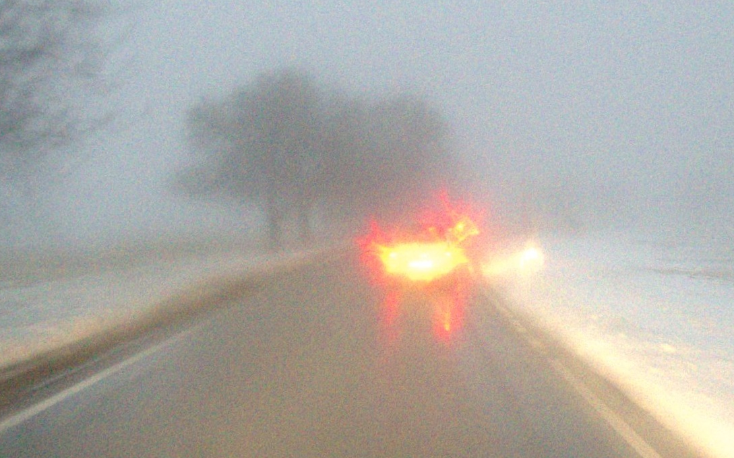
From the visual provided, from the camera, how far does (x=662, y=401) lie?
8904 millimetres

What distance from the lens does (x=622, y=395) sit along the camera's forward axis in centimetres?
920

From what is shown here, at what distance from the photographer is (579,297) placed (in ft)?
67.0

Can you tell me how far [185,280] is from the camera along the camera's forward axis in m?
23.7

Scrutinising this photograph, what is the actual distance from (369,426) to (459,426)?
67cm

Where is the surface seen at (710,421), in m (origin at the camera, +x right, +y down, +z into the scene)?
(2.44, 1.31, 7.62)

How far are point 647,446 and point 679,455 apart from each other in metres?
0.34

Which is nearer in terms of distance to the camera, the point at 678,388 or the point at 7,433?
the point at 7,433

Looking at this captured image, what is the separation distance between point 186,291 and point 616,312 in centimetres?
861

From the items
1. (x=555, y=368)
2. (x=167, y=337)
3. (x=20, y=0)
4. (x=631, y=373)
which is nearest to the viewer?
(x=631, y=373)

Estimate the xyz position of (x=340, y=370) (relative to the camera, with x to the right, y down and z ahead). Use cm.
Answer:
(-26, 135, 1095)

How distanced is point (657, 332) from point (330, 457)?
25.8 feet

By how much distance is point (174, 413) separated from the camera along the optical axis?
27.7ft

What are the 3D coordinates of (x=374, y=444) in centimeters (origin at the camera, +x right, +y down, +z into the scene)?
(5, 137, 729)

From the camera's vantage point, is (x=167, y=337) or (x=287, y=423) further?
(x=167, y=337)

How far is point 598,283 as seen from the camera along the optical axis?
2464cm

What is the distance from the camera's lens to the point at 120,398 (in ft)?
30.2

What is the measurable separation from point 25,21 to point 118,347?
3.97m

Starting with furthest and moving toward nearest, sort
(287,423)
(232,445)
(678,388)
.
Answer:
1. (678,388)
2. (287,423)
3. (232,445)

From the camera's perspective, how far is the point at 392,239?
24.0 meters

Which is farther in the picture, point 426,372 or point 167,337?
point 167,337

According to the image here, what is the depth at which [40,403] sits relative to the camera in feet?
29.5

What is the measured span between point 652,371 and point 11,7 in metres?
8.21
